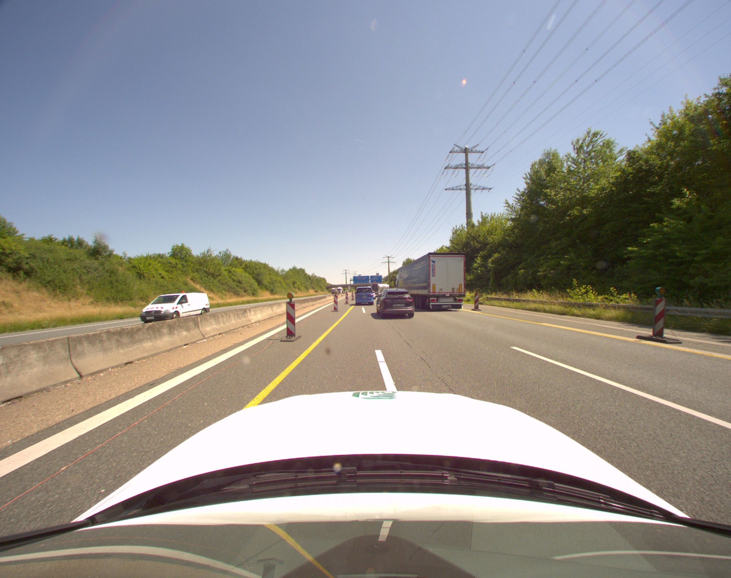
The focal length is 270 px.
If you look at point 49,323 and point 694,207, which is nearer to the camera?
point 694,207

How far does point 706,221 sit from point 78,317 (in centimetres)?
4104

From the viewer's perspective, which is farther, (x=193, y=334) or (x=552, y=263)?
(x=552, y=263)

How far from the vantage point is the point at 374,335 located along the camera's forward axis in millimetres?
9128

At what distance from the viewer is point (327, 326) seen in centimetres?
1149

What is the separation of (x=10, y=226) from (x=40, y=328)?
22.3 m

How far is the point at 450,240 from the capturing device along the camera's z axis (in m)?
58.0

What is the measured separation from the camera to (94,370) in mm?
5269

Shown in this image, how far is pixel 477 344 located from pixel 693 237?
14.9m

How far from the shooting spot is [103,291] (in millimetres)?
29091

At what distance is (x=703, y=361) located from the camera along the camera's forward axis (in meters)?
5.41

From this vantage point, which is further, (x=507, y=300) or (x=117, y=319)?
(x=117, y=319)

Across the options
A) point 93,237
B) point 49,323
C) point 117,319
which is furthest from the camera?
point 93,237

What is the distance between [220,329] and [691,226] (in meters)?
21.4

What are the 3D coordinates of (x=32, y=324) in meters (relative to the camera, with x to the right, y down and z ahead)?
(-23.12, 2.47, 18.68)

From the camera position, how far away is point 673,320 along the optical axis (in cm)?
1016

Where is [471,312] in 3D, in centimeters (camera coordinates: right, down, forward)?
(655, 158, 1766)

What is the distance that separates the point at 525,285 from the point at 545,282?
2.13 metres

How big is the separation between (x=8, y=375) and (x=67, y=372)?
808mm

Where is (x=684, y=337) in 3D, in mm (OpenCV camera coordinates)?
(9222, 1437, 8024)

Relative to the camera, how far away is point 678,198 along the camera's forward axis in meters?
13.2

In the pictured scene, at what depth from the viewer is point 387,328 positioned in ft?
34.9

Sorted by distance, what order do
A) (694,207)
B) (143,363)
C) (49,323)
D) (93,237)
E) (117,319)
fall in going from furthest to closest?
(93,237)
(117,319)
(49,323)
(694,207)
(143,363)
